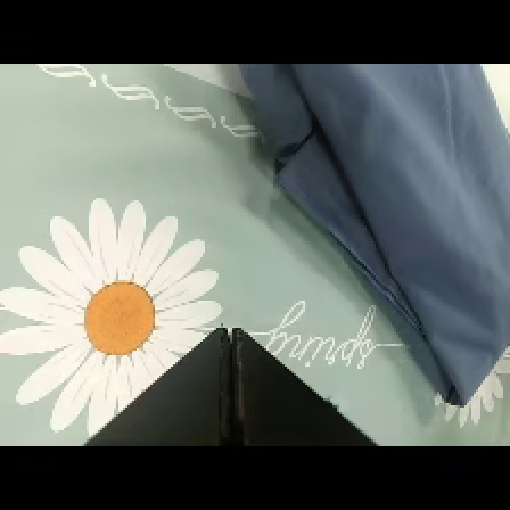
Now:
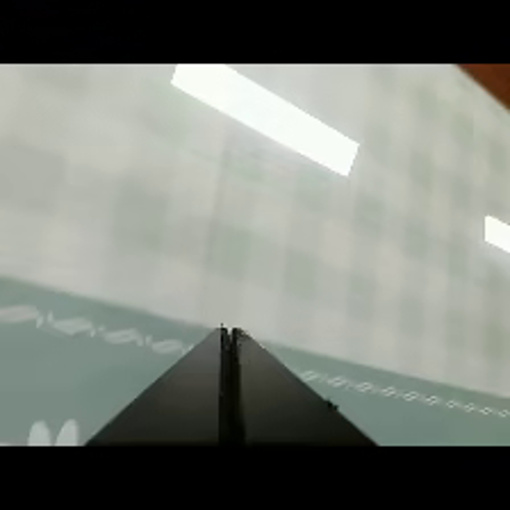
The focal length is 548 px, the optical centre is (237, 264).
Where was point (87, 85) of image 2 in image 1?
out of view
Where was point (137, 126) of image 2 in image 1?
out of view
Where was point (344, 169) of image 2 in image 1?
out of view
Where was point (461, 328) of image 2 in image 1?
out of view
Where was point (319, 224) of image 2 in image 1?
out of view
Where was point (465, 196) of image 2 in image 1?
out of view
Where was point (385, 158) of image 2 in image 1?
out of view
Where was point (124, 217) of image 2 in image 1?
out of view
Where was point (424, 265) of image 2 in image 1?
out of view
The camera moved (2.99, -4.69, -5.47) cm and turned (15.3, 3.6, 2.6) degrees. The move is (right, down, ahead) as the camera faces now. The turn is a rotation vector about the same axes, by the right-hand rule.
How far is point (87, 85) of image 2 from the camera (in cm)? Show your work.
Match in image 1: out of view, so can't triangulate
Depth by eye ≈ 36.4 cm
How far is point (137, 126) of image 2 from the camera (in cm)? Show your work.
Match in image 1: out of view, so can't triangulate
Depth by eye ≈ 38.3 cm
